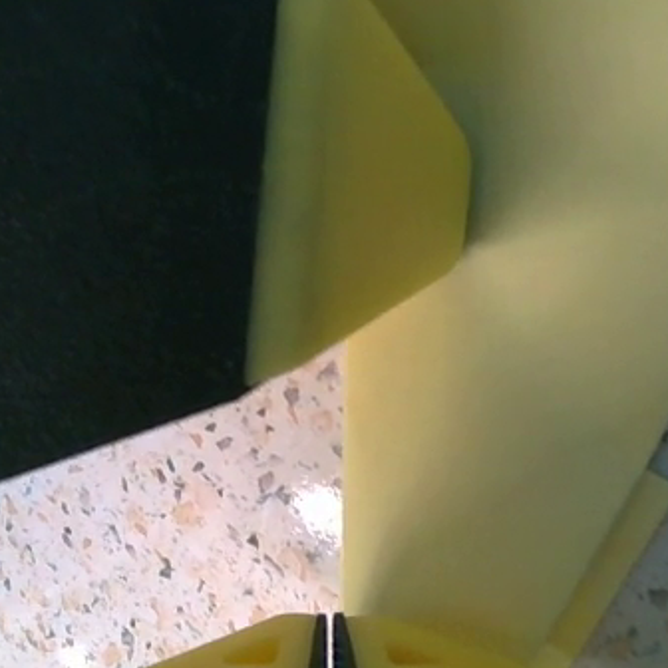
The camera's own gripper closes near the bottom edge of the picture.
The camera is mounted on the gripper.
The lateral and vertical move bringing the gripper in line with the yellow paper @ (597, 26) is 2.8 centimeters to the right and 6.8 centimeters up.
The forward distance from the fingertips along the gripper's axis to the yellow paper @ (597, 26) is 2.2 centimeters.
